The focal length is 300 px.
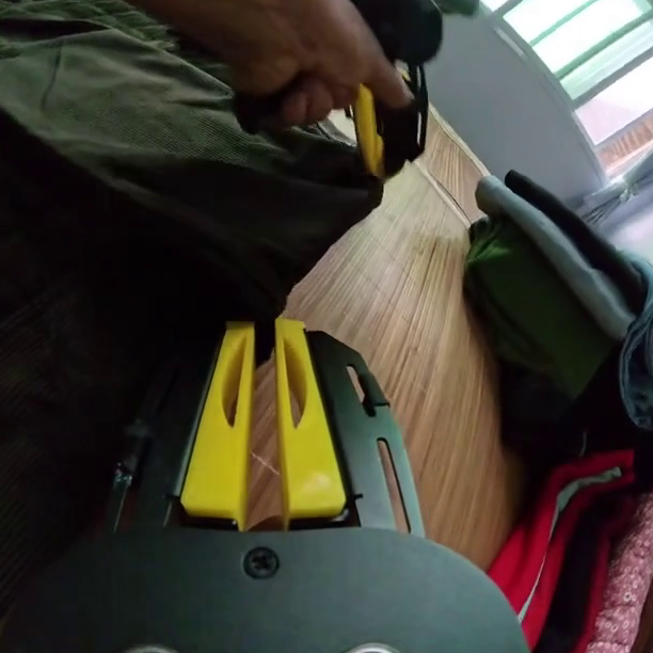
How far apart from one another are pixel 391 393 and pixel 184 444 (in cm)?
19.6

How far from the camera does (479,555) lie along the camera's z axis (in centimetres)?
26.3

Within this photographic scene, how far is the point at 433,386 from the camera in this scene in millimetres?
277

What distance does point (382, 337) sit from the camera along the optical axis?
0.843ft

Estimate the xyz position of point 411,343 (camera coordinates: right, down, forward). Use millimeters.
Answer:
(81, 15, 279)

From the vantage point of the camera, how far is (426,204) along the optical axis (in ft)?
1.424

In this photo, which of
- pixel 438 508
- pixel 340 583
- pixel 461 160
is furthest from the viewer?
pixel 461 160

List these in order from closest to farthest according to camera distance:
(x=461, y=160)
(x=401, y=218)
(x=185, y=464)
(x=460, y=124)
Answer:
(x=185, y=464) < (x=401, y=218) < (x=461, y=160) < (x=460, y=124)

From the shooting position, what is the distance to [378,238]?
1.027 feet

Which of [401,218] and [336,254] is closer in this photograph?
[336,254]

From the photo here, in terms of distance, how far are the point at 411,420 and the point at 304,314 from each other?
0.127 m

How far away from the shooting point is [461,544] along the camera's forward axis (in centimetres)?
24.4

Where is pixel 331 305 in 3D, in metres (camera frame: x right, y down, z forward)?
(0.004, -0.016, 0.234)

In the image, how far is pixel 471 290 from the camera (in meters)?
0.393

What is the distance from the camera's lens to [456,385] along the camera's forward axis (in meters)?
0.306

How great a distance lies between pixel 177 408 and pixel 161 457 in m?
0.016

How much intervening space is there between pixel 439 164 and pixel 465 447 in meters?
0.575

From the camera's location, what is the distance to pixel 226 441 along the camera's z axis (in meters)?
0.070

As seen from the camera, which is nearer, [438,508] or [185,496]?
[185,496]

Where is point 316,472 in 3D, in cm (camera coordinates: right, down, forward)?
(-0.2, 3.5, 6.7)

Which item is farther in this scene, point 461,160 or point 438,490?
point 461,160

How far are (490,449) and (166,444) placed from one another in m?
0.379

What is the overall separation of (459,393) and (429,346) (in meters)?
0.066
